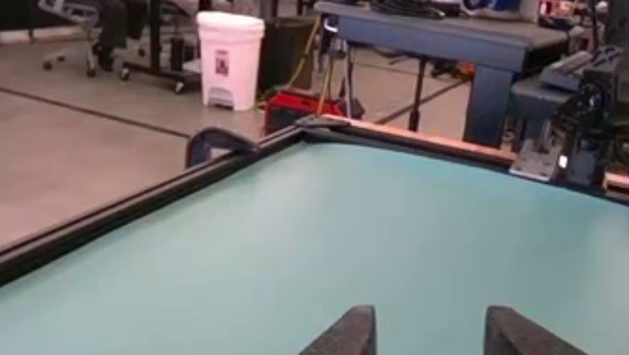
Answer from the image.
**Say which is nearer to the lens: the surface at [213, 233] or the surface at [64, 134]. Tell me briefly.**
That's the surface at [213, 233].

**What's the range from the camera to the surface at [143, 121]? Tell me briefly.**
356.5 centimeters.

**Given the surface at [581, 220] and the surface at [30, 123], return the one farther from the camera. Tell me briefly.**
Looks like the surface at [30, 123].

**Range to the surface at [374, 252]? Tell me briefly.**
That's 53.0 centimeters.

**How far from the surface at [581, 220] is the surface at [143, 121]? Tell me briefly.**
Just about 319.6 centimeters.

